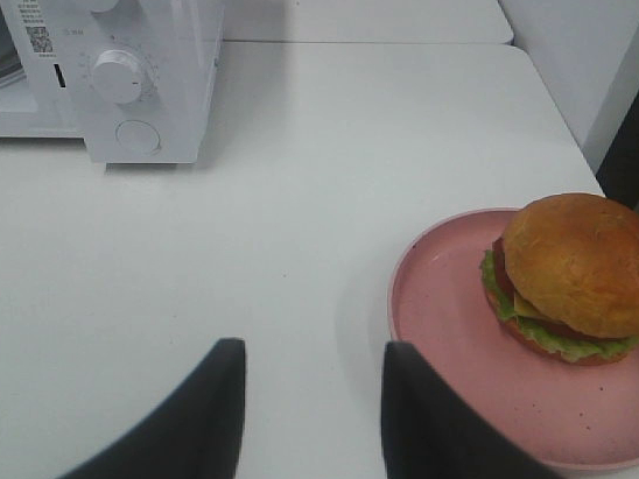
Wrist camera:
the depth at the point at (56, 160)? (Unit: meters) approx. 0.524 meters
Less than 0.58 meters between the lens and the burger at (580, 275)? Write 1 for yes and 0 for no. 1
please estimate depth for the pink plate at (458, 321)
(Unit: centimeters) approx. 40.8 centimeters
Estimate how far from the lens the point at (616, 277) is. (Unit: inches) approx. 12.9 inches
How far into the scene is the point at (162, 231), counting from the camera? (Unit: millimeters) approx. 468 millimeters
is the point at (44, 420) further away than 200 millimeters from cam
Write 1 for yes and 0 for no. 1
